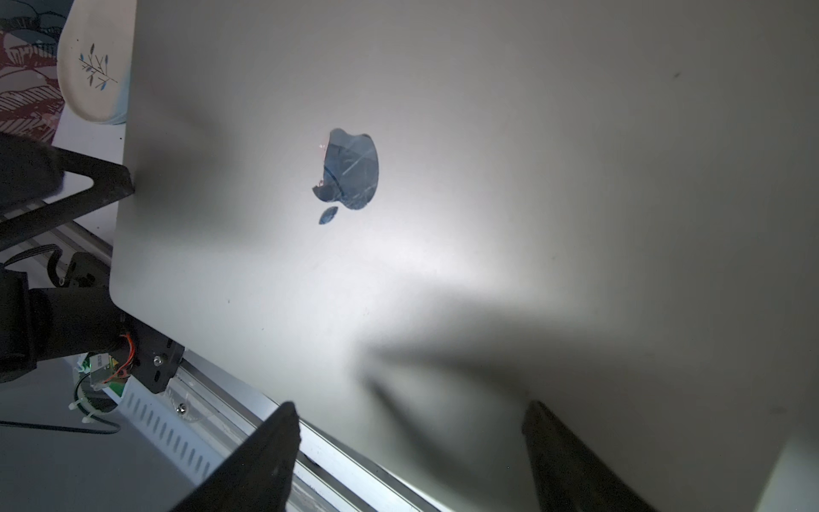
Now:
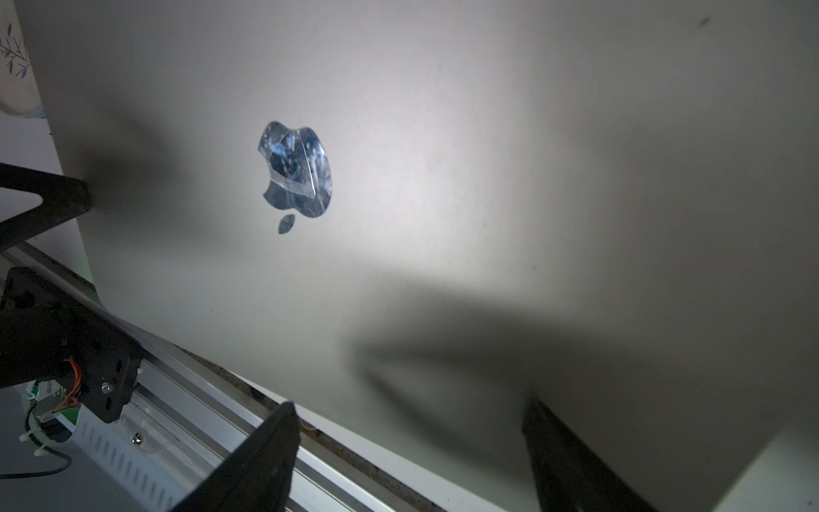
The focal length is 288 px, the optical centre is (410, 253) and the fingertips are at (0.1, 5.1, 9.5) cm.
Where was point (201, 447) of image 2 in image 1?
[238, 418]
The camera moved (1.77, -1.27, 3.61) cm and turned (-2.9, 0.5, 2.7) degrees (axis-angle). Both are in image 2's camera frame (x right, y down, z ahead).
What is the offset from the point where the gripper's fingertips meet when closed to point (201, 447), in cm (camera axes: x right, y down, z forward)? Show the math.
Match in image 1: (238, 418)
Lens distortion: small
Corrected for the turn = (238, 418) rotated by (2.9, -0.5, -2.7) degrees = (247, 408)
Disparity in x = 247 - 201 = 46 px
Pixels from centre = 247 - 410 = -163 px
Depth = (focal length * move right - pixels from centre * move ahead) / disparity = (288 * 1.77 - (-163) * 3.61) / 46 = (509.76 - (-588.43)) / 46 = 1098.19 / 46 = 23.9 cm
Right of the camera ≈ -17.5 cm
Down from the camera ≈ 15.1 cm
Offset = (right, down, depth) - fingertips = (-17.5, 15.1, 23.9) - (0.1, 5.1, 9.5) = (-17.6, 10.0, 14.4) cm
If I closed now, would that point be between the fingertips? no
